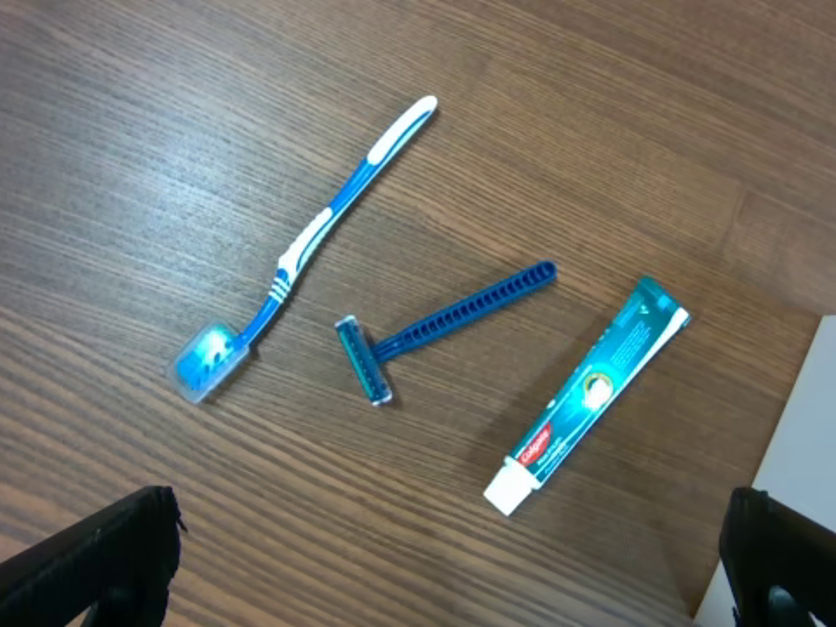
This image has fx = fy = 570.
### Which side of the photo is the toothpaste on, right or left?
Right

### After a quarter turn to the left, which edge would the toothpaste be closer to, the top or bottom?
Top

